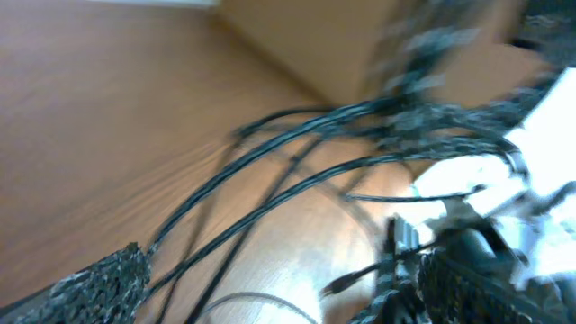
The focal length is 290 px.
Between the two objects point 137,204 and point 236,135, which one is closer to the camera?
point 137,204

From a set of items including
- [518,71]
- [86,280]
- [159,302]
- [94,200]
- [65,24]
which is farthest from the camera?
[518,71]

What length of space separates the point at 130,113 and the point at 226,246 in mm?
225

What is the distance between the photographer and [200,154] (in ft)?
1.363

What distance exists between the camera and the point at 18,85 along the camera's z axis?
332 millimetres

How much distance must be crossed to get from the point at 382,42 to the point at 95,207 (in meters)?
0.752

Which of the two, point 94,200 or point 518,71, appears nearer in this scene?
point 94,200

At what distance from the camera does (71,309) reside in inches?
2.44

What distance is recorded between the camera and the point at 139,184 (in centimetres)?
32.9

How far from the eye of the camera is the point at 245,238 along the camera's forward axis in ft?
1.175

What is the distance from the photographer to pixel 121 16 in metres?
0.558

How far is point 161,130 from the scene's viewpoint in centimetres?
40.7

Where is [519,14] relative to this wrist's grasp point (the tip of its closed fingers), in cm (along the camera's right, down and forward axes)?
(14.6, -12.7, 8.7)

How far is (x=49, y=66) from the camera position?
0.375 metres

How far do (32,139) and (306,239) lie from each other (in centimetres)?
33.9

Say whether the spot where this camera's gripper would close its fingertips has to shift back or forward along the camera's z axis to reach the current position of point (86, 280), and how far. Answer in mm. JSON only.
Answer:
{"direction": "back", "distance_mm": 27}

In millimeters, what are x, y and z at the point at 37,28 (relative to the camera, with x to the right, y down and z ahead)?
(-357, -190, 410)

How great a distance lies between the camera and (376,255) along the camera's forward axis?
0.482m

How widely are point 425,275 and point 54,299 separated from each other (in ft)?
0.328

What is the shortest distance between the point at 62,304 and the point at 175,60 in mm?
569

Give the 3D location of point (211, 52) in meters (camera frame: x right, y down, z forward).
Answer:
(-0.177, -0.250, 0.663)

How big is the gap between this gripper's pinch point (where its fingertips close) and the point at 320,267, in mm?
322

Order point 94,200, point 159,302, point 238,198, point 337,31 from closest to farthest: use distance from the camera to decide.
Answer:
point 159,302 < point 94,200 < point 238,198 < point 337,31

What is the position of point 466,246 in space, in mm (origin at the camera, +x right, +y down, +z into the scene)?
(207, 98, 338)

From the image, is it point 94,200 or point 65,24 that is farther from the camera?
point 65,24

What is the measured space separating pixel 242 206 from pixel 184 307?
14.9 cm

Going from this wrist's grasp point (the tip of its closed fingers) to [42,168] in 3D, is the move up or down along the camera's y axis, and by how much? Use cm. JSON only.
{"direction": "up", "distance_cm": 2.8}
